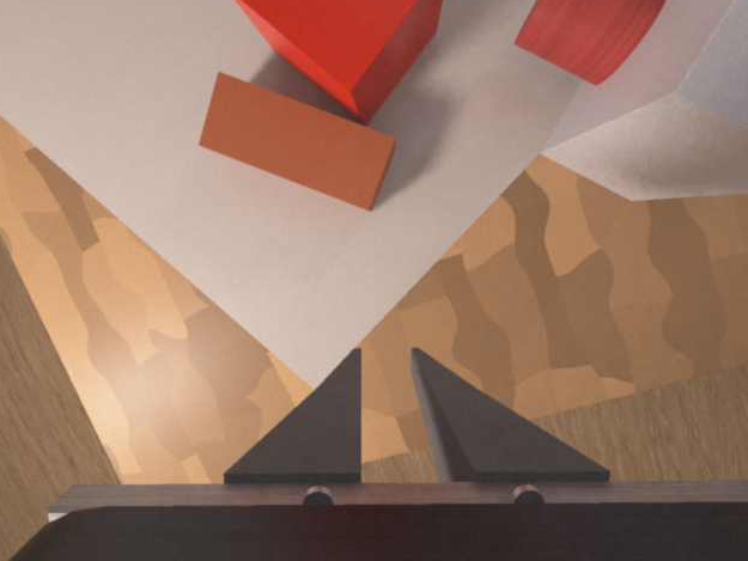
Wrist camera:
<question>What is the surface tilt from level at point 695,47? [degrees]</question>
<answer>90</answer>
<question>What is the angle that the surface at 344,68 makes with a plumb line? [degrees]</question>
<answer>90</answer>
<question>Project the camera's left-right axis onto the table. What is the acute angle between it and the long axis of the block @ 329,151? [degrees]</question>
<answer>21</answer>
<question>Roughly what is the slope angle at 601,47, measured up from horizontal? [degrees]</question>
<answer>48</answer>
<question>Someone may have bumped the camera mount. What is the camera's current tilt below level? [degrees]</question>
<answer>79</answer>
